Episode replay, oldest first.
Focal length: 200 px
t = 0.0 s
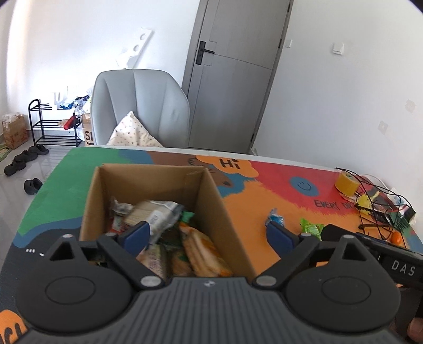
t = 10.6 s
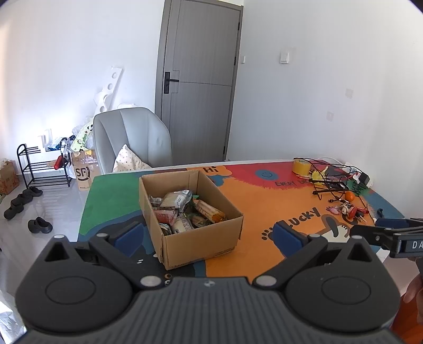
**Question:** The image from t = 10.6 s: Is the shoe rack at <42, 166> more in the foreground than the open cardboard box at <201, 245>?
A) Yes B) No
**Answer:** B

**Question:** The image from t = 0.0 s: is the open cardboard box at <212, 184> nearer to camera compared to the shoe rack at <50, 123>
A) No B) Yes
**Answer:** B

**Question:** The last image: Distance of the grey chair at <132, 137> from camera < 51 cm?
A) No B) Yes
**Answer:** A

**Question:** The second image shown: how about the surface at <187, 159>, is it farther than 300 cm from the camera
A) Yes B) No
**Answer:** B

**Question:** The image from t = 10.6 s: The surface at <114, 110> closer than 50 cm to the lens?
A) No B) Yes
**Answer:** A

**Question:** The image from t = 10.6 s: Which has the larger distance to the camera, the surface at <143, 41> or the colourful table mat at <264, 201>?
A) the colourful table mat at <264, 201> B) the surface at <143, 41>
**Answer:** B

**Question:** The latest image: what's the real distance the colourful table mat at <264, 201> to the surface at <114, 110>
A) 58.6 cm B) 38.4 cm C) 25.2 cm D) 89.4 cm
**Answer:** D

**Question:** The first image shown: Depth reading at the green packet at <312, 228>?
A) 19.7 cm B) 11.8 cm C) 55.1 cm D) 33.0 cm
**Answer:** D

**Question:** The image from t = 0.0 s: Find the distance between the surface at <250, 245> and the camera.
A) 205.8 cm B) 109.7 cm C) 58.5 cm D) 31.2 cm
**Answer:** D

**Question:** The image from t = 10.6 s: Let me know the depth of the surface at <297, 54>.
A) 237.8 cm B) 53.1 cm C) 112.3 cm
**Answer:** C

